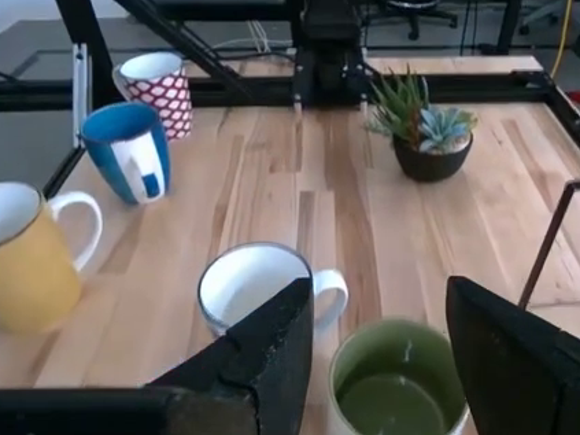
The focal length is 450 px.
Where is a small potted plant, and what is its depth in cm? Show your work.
Pixel: (429, 131)
Endpoints: (375, 96), (462, 163)
Size in the image = √((462 - 375)² + (163 - 96)²) = 110 px
Real size ≈ 13.9 cm
Distance from the camera = focal length · real size / size in the image = 450 · 13.9 / 110 = 56.9 cm
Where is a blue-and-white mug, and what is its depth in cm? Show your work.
Pixel: (115, 121)
Endpoints: (108, 106), (155, 199)
Size in the image = √((155 - 108)² + (199 - 106)²) = 104 px
Real size ≈ 12.2 cm
Distance from the camera = focal length · real size / size in the image = 450 · 12.2 / 104 = 52.8 cm
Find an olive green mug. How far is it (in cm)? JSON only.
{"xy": [395, 394], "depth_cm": 37.0}
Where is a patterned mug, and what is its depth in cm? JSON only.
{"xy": [148, 76], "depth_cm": 60.0}
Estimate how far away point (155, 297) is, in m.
0.451
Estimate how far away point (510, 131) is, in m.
0.684
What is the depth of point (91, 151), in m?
0.489
